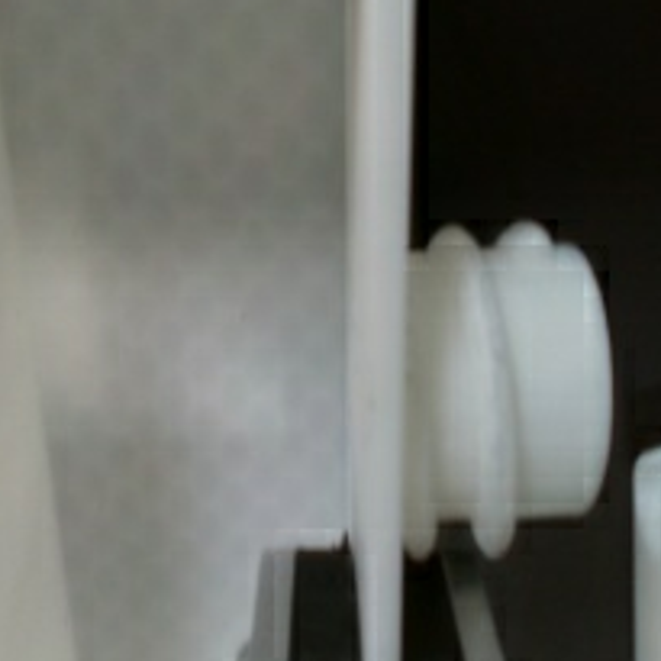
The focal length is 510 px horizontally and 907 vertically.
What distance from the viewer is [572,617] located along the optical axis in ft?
0.37

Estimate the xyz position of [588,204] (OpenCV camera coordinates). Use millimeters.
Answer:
(47, -13, 94)

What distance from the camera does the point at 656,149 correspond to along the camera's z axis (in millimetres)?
92

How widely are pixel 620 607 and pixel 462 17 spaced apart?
0.262 feet

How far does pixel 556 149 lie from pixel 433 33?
2.6cm

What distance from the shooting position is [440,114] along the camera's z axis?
0.296ft

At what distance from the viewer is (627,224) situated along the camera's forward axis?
0.309ft

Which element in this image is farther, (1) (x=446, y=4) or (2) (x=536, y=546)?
(2) (x=536, y=546)

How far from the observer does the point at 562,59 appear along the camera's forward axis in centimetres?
8.9

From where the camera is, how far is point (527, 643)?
11.3 centimetres

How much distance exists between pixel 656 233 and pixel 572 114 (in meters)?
0.02

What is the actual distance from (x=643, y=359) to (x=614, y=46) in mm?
35

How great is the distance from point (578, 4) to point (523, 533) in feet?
0.19

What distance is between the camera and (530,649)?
0.11 meters

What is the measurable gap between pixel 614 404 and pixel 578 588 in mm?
25

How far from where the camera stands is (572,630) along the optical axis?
0.370 ft

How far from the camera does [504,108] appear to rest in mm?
90

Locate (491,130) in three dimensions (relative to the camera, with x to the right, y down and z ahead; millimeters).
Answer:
(29, -20, 91)

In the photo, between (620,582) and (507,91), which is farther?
(620,582)

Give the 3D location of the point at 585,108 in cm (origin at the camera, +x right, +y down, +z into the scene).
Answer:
(4.5, -2.2, 9.0)
